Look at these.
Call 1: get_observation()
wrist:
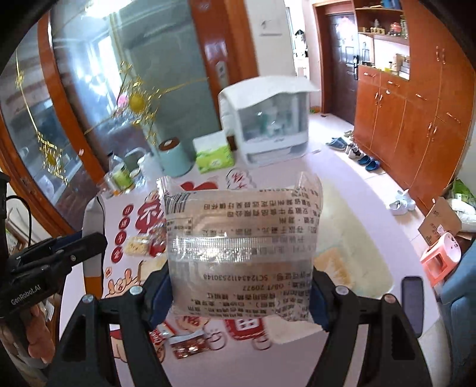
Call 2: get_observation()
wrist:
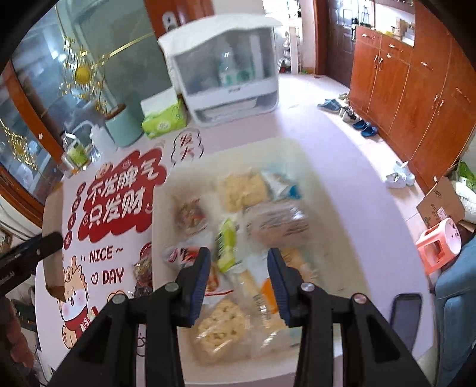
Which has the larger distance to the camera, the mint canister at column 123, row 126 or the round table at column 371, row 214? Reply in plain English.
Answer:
Between the mint canister at column 123, row 126 and the round table at column 371, row 214, the greater distance from the camera belongs to the mint canister.
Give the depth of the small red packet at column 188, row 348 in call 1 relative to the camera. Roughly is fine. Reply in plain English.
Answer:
The range from the camera to the small red packet at column 188, row 348 in call 1 is 27 cm.
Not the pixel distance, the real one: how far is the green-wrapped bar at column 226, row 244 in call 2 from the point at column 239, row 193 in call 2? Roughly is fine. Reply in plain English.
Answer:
Between the green-wrapped bar at column 226, row 244 in call 2 and the point at column 239, row 193 in call 2, the distance is 9 cm.
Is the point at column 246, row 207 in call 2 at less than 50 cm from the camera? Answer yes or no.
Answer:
Yes.
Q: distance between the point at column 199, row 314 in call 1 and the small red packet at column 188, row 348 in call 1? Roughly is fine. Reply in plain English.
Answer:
The distance from the point at column 199, row 314 in call 1 to the small red packet at column 188, row 348 in call 1 is 31 cm.
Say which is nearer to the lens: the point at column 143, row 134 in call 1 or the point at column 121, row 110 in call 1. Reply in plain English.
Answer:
For the point at column 143, row 134 in call 1 versus the point at column 121, row 110 in call 1, closer to the camera is the point at column 121, row 110 in call 1.
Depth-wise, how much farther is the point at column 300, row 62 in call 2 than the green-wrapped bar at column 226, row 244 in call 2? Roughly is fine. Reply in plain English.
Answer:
Along the optical axis, the point at column 300, row 62 in call 2 lies beyond the green-wrapped bar at column 226, row 244 in call 2 by 194 cm.
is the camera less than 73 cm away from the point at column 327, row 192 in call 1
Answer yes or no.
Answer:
Yes.
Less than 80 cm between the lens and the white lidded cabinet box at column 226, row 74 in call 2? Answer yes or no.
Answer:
Yes.
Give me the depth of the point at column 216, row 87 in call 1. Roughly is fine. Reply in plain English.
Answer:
The estimated depth of the point at column 216, row 87 in call 1 from the camera is 58 cm.
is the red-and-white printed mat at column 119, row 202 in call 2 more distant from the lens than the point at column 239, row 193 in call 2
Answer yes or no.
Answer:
Yes.
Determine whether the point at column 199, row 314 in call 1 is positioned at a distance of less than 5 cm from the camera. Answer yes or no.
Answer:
No.
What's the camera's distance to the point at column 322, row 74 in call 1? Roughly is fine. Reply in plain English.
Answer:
The distance from the camera to the point at column 322, row 74 in call 1 comes out to 218 cm.
